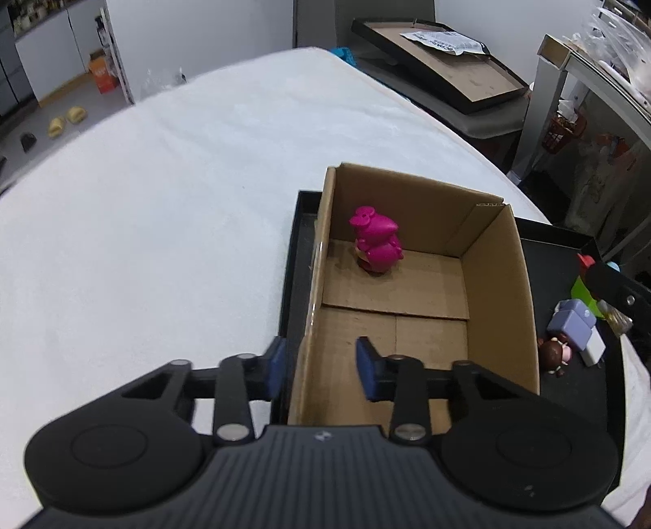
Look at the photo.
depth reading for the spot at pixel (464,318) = 250 millimeters
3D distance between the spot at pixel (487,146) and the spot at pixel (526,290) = 452 millimeters
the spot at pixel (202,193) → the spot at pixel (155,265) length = 100 millimeters
